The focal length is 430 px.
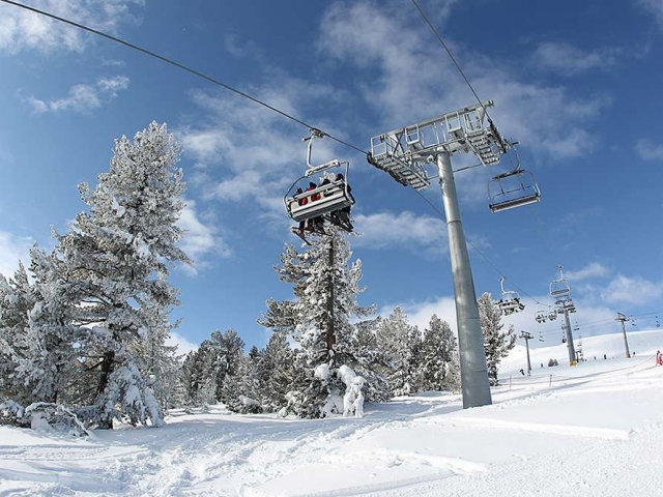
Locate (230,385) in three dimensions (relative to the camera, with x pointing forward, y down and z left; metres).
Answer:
(46.81, 15.06, 11.08)

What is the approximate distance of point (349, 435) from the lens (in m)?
10.5

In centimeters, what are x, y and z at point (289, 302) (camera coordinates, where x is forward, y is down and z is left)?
(2672, 340, 263)

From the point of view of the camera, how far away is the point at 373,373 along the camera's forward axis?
23.5 meters

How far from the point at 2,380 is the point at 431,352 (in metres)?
47.4

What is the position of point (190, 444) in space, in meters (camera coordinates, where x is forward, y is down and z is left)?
(10.91, 5.02, 3.61)

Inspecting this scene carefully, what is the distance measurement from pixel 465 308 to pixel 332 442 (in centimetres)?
819

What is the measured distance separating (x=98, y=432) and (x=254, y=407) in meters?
18.8

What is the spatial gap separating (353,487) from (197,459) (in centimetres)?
542

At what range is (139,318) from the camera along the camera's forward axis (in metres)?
15.3

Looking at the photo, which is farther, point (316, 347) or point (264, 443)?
point (316, 347)

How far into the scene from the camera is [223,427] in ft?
47.5

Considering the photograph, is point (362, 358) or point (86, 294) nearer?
point (86, 294)

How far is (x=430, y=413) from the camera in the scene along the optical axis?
57.5 ft

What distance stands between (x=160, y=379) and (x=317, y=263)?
10235 mm

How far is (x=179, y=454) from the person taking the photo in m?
9.85

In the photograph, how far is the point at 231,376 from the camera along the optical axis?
55.2 metres

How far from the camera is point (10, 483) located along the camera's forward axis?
6.24 meters

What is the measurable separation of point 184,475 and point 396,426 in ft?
15.7

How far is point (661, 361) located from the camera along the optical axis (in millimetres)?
28609

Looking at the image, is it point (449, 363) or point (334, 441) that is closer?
point (334, 441)

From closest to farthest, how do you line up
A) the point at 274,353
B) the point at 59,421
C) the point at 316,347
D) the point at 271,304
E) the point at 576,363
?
the point at 59,421, the point at 316,347, the point at 271,304, the point at 274,353, the point at 576,363

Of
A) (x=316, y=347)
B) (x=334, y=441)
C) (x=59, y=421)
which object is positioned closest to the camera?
(x=334, y=441)
